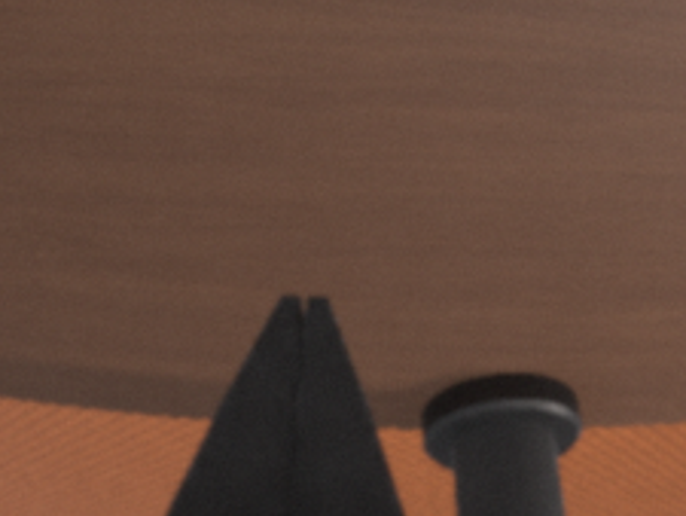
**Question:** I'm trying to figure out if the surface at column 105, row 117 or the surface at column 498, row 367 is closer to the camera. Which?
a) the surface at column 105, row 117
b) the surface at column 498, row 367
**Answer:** a)

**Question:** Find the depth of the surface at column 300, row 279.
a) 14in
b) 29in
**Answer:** a)

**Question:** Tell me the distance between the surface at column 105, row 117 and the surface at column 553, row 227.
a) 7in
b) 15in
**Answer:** a)

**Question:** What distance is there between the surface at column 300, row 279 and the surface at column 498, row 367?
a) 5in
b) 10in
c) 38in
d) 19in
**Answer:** a)

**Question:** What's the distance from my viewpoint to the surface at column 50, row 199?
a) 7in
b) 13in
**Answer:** b)

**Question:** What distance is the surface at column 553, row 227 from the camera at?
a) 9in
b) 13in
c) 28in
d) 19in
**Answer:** b)

